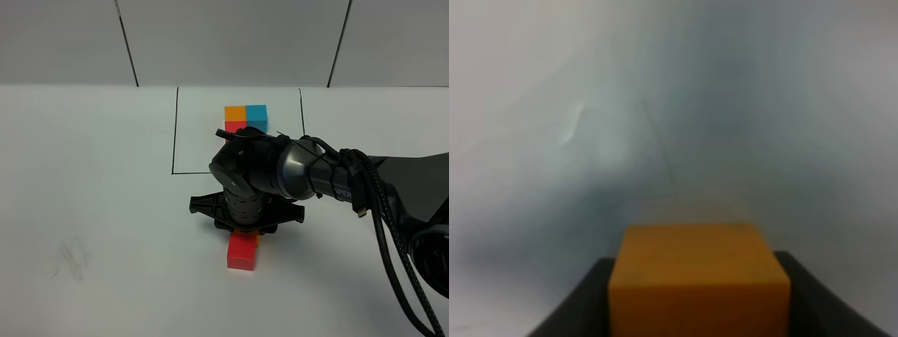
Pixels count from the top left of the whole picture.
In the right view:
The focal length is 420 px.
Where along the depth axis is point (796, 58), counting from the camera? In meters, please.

I'd say 0.115 meters.

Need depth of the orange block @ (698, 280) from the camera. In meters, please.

It's about 0.098 meters away.

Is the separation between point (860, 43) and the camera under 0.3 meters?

yes

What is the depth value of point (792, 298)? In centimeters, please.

Point (792, 298) sits about 10.3 centimeters away.

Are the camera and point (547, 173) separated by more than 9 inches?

no

